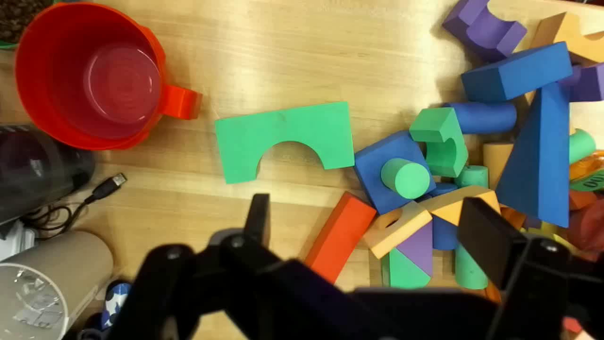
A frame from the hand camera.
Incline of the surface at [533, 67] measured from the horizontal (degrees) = 4°
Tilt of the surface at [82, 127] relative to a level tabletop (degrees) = 62°
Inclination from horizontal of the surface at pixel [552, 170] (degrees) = 27°
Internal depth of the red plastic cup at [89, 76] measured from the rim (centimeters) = 8 centimeters
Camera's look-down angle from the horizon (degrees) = 80°
